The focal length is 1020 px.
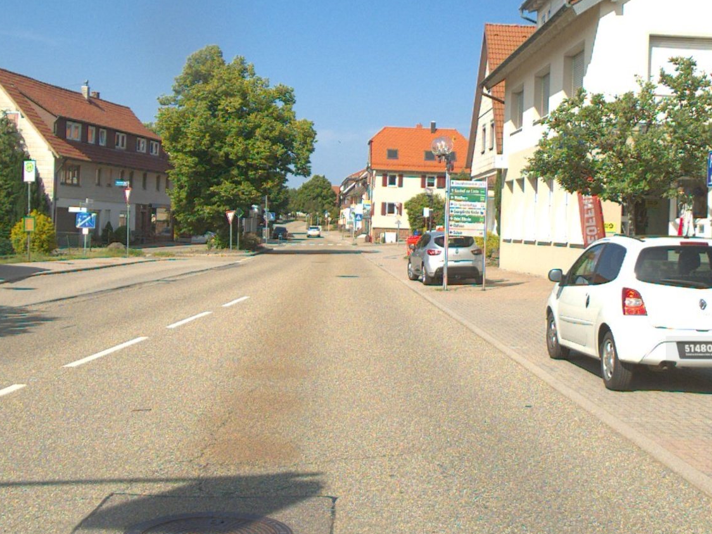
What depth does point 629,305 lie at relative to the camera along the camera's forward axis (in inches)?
389

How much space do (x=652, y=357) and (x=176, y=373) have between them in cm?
499

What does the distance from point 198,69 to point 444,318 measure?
48329 millimetres

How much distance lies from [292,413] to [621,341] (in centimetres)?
327

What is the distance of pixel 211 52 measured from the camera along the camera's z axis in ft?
210

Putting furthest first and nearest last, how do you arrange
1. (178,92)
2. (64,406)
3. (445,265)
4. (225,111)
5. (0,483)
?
(178,92) → (225,111) → (445,265) → (64,406) → (0,483)

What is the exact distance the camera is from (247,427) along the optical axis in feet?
27.4

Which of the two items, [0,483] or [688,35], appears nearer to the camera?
[0,483]

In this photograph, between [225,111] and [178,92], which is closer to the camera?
[225,111]

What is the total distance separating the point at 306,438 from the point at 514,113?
2989 cm

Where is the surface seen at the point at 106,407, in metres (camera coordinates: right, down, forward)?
(-2.20, 1.18, 9.08)

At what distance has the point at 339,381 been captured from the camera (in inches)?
421

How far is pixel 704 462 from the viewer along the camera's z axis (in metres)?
6.90

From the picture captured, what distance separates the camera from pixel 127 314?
18.9 m

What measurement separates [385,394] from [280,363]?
8.32 feet

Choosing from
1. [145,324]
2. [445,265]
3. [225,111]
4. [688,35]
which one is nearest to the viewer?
[145,324]

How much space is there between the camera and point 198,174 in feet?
204

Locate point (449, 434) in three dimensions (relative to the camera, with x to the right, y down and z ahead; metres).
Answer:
(0.72, 1.23, 7.90)

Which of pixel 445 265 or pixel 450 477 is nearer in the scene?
pixel 450 477

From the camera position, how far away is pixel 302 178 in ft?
213

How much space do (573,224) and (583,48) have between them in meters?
4.44

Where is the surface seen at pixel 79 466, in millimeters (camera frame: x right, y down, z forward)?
(-1840, 1263, 6865)

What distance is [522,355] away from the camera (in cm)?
1272
